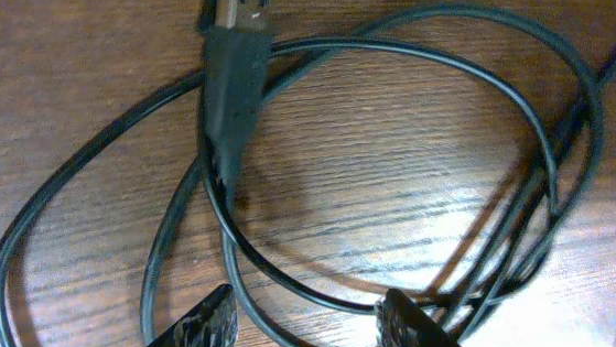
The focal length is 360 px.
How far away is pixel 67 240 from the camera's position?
9.8 centimetres

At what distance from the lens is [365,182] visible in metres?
0.116

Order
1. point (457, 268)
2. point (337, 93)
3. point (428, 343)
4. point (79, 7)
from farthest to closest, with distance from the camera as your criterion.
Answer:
point (457, 268)
point (337, 93)
point (79, 7)
point (428, 343)

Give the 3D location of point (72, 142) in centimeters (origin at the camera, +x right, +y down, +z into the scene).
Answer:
(-6.0, -0.8, 9.2)

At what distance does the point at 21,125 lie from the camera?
0.089 meters

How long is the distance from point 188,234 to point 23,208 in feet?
0.135

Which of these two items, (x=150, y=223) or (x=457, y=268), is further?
(x=457, y=268)

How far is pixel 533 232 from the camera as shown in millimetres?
141

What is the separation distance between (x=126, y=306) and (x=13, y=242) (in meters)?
0.033

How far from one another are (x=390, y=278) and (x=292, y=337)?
40 millimetres

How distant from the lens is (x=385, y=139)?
0.114 meters

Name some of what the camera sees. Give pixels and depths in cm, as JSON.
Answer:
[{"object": "USB plug", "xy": [234, 79], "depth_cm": 8.3}]

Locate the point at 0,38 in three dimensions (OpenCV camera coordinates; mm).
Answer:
(-71, -31, 84)

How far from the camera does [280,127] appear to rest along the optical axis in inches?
4.14

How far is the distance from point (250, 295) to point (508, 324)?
114mm

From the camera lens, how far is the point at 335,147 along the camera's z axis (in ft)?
0.363

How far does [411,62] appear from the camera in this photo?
11.1 centimetres
